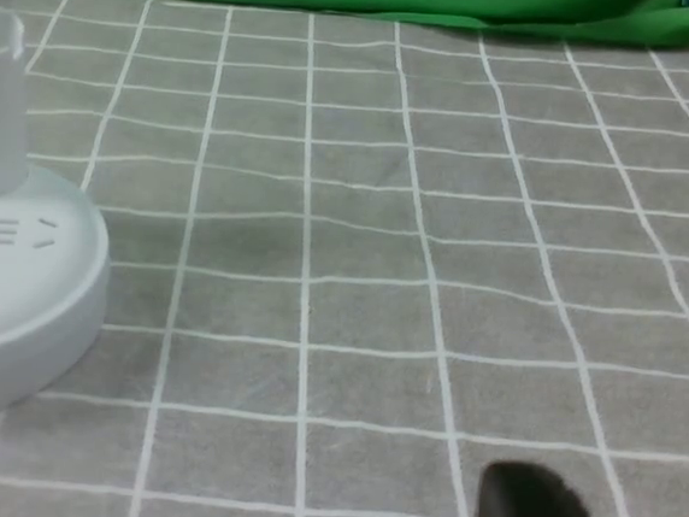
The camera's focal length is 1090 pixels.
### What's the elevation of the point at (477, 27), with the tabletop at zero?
About 0.000 meters.

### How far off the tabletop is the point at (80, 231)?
About 0.028 meters.

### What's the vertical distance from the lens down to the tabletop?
About 0.246 meters.

